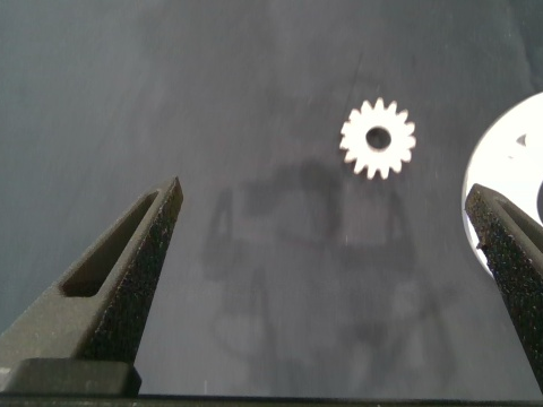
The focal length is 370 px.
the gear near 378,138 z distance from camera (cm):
22.5
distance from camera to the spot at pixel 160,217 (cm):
10.9
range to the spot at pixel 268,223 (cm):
23.5
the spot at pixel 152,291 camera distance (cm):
10.2
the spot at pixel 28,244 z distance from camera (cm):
24.4
